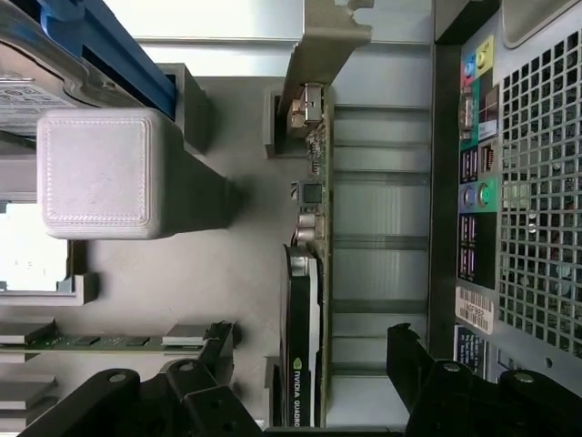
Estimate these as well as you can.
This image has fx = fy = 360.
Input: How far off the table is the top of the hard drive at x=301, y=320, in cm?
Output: Its top is 7.9 cm up.
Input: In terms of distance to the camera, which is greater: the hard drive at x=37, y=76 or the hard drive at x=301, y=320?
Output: Probably the hard drive at x=301, y=320.
